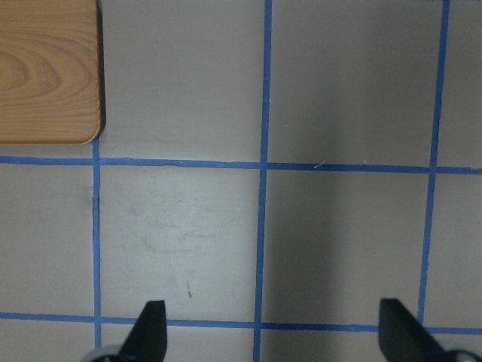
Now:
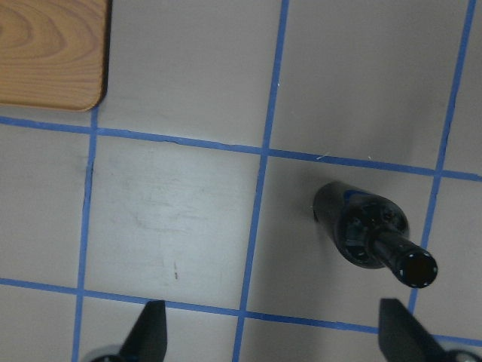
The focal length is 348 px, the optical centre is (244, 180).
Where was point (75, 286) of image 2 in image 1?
[92, 314]
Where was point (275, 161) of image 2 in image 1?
[274, 173]
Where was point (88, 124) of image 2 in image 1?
[90, 156]
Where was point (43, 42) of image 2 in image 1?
[41, 82]
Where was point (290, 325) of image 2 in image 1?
[305, 332]
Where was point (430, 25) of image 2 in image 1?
[409, 30]
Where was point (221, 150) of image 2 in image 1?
[221, 168]
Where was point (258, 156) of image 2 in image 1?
[257, 170]
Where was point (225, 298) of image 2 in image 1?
[239, 311]
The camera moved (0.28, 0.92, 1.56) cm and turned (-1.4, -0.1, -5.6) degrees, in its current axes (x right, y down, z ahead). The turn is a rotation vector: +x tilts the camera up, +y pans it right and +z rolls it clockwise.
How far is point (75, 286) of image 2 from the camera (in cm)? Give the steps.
Same point in image 1: (92, 314)
Lens distortion: small
Without the rotation = (92, 314) rotated by (1.4, 0.1, 5.6) degrees = (82, 289)
Parallax in x = 82 - 75 = 7 px, too small to triangulate
Estimated depth ≈ 51.2 cm
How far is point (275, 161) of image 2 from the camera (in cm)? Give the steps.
Same point in image 1: (274, 173)
Lens distortion: small
Without the rotation = (274, 173) rotated by (1.4, 0.1, 5.6) degrees = (276, 167)
Parallax in y = 167 - 161 = 6 px, too small to triangulate
Estimated depth ≈ 48.3 cm
